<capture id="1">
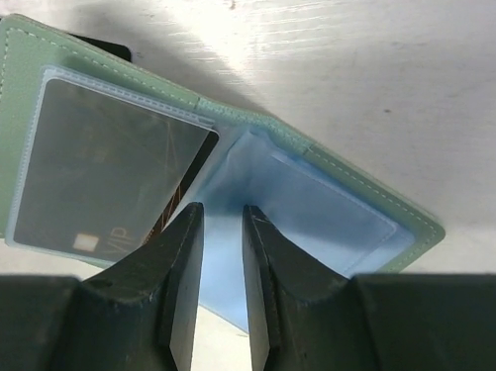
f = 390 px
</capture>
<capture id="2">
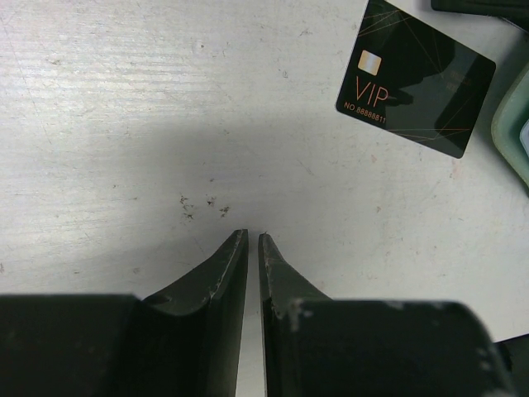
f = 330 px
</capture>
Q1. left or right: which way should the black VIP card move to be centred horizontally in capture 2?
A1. left

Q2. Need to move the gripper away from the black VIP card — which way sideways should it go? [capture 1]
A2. right

